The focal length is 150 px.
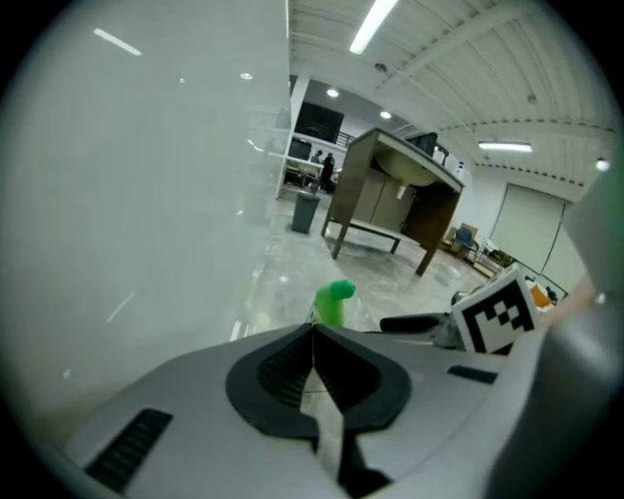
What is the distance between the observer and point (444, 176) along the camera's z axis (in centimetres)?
74.7

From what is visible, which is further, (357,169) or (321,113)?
(321,113)

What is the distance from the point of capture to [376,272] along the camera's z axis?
3.014 ft

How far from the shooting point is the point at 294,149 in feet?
9.525

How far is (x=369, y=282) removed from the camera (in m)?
0.775

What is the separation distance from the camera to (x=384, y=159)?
882 mm

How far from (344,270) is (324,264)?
117mm

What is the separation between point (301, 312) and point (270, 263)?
31.1 centimetres

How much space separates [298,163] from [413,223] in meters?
2.318

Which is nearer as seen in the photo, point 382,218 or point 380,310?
point 380,310

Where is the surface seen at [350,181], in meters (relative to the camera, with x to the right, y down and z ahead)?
(0.237, -0.422, 0.883)

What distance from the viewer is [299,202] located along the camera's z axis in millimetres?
1125

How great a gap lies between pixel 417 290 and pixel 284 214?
1454 millimetres

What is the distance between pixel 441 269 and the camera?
151.0 cm

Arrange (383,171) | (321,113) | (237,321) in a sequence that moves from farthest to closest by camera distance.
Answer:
(321,113)
(383,171)
(237,321)

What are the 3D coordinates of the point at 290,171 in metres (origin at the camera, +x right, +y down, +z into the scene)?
(-0.451, -1.678, 3.039)

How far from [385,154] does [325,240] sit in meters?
0.757

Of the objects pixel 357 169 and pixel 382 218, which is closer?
pixel 357 169

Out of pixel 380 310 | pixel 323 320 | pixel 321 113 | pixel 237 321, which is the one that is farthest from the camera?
pixel 321 113

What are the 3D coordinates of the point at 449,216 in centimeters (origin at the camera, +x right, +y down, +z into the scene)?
(101.2, -24.2, 88.2)

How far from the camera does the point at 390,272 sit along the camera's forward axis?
3.220 ft

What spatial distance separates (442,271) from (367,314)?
1593mm

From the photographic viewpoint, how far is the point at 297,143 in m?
2.893
